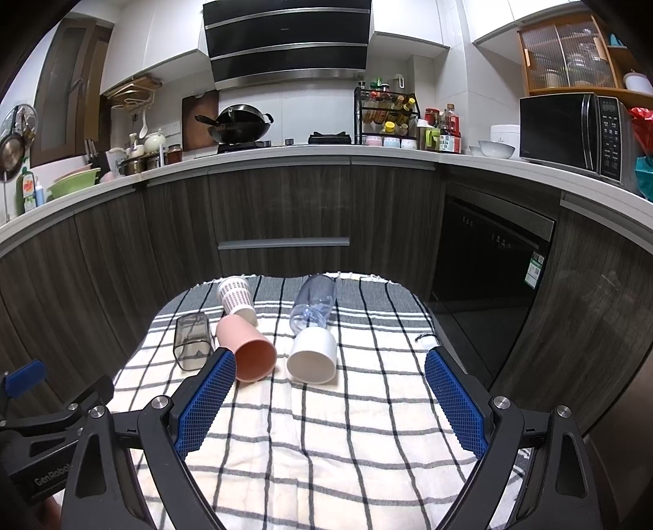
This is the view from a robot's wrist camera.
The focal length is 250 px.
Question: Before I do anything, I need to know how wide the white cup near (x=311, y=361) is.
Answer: 0.062 meters.

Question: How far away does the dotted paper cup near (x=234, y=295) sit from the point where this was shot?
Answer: 0.453 meters.

